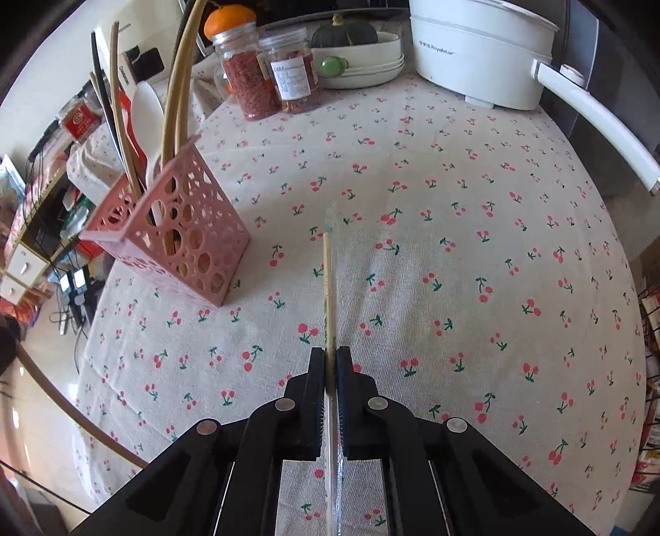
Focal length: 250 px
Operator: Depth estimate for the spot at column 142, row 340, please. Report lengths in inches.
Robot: 6.9 in
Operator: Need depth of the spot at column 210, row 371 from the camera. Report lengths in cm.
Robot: 15.7 cm
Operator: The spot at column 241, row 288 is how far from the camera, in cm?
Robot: 18.0 cm
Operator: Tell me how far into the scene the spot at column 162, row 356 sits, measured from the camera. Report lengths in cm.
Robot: 16.7 cm
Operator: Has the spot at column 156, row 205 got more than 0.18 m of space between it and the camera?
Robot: no
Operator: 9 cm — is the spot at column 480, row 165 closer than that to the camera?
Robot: no
